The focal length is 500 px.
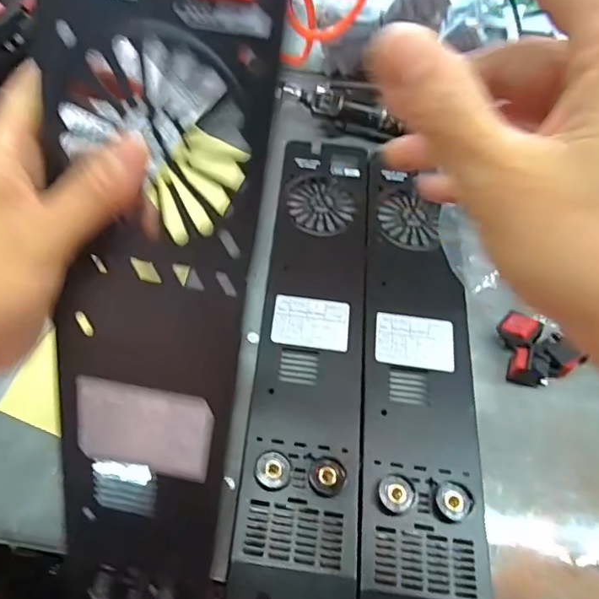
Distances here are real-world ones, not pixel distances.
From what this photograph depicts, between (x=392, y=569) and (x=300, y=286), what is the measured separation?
0.842ft

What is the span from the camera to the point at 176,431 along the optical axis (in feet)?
0.841

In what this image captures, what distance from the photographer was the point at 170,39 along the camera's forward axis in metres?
0.189

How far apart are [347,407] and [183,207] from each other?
28.6 cm

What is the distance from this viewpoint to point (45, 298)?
19.3 cm

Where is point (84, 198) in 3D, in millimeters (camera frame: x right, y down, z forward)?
(-83, -39, 187)

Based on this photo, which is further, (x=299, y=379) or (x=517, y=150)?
(x=299, y=379)

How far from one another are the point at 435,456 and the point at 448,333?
11.7cm

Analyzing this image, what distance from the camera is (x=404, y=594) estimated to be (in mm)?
374

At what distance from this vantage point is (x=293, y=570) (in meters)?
0.374

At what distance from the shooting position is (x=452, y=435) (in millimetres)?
444

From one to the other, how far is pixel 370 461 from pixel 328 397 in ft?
0.213

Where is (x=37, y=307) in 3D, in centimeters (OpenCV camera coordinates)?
(-10.6, 0.3, 19.3)

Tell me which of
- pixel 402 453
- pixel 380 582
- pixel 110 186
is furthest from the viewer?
pixel 402 453

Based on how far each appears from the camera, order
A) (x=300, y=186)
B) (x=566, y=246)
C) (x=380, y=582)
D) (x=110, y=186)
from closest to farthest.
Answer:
(x=566, y=246) < (x=110, y=186) < (x=380, y=582) < (x=300, y=186)

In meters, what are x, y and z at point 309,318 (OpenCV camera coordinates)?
(0.007, 0.019, 0.485)

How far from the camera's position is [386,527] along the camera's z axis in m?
0.396

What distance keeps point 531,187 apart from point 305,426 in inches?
12.88

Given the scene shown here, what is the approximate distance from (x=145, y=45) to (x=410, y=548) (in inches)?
14.86

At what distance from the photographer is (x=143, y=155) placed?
199 millimetres

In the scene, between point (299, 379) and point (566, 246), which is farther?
point (299, 379)

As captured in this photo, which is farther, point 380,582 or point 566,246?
point 380,582

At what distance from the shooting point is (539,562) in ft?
1.322
